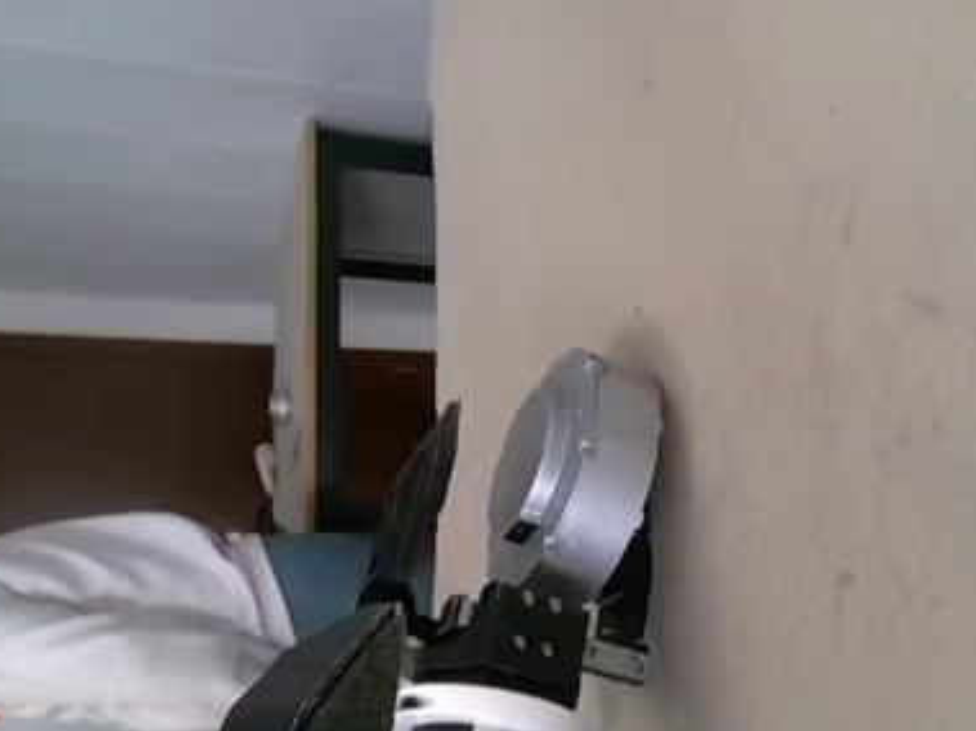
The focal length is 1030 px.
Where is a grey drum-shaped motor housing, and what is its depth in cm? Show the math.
Pixel: (580, 451)
Edge pixels: (543, 590), (605, 362)
Size in the image = sqrt((605 - 543)^2 + (590 - 362)^2) = 236 px
Actual size ≈ 7.7 cm
Depth = focal length * actual size / size in the image = 1030 * 7.7 / 236 = 33.6 cm
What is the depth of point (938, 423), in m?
0.222
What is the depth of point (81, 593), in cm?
116.8
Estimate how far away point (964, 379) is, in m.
0.214
